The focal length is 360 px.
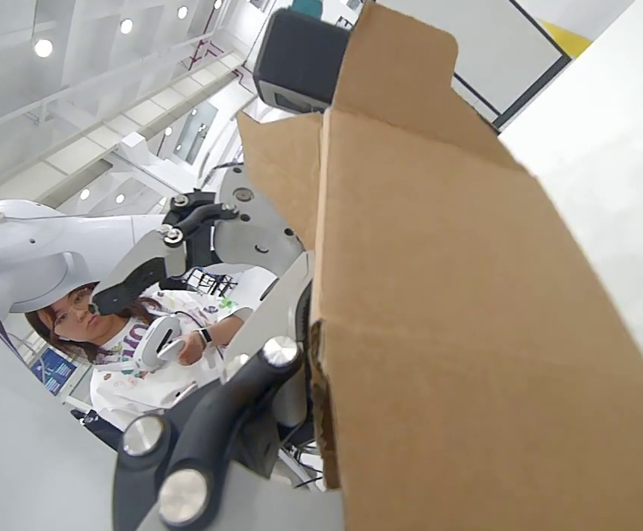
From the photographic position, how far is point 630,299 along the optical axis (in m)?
0.243

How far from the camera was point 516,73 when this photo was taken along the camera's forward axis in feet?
3.800

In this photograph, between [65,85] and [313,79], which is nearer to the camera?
[313,79]

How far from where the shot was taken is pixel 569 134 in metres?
0.365

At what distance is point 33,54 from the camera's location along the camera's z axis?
399.4cm

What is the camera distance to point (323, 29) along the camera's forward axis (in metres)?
0.134

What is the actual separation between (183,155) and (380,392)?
257.15 inches

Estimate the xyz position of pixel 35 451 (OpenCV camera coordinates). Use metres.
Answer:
(-0.283, 0.184, 0.364)

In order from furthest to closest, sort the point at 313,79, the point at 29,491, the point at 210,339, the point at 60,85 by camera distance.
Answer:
1. the point at 60,85
2. the point at 210,339
3. the point at 29,491
4. the point at 313,79

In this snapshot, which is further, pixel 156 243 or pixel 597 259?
pixel 597 259

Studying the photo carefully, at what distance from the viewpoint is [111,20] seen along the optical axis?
4.460m

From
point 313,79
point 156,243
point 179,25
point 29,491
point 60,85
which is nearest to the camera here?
point 313,79

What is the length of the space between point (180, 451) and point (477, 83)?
148.0 cm

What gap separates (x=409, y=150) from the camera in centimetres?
10.6

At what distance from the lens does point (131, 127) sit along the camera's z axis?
532.7 centimetres

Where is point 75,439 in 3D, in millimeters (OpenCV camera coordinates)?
(-277, 194, 419)

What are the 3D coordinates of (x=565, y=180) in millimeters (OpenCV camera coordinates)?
(250, -88, 345)

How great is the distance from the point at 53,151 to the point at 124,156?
857 mm

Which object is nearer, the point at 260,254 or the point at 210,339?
the point at 260,254

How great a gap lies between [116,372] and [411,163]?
109.0 cm

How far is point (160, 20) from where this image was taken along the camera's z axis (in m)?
5.118

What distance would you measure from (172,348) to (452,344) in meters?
1.022

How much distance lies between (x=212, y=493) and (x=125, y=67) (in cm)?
647.4
